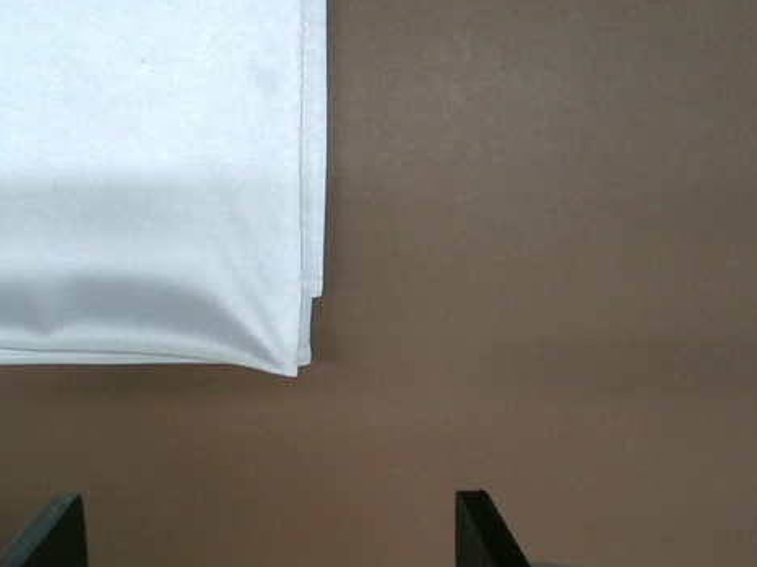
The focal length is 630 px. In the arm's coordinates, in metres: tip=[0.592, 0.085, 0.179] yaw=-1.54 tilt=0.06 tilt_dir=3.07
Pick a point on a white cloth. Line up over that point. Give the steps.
White cloth: at (52, 108)
Spot straight below the gripper: (291, 334)
Error right in the picture ≈ -0.118 m
Error up in the picture ≈ 0.115 m
Picture right, in the arm's axes = (cos(yaw), sin(yaw)) = (cos(-1.54), sin(-1.54)) = (0.031, -1.000)
Picture up, in the arm's axes = (-sin(yaw), cos(yaw)) = (1.000, 0.031)
Move = error right × picture right + error up × picture up = -0.118 × (0.031, -1.000) + 0.115 × (1.000, 0.031) = (0.111, 0.122) m
Goal = tip + move = (0.592, 0.085) + (0.111, 0.122) = (0.703, 0.207) m
Length of the move = √(0.111² + 0.122²) = 0.165 m
Lined up before the move (within 0.02 m)? 0.165 ≥ 0.02, so no
